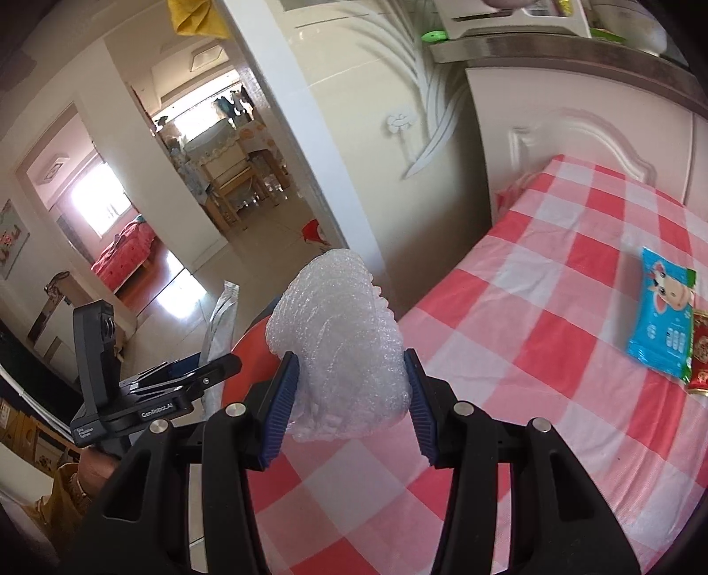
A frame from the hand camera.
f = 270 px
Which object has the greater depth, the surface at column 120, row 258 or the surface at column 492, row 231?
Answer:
The surface at column 120, row 258 is further.
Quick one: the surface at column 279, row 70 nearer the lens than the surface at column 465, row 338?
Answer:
No
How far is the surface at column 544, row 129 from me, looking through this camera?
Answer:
The surface at column 544, row 129 sits about 298 millimetres away.
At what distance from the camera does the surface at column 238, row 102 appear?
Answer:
Looks like 3590 millimetres.
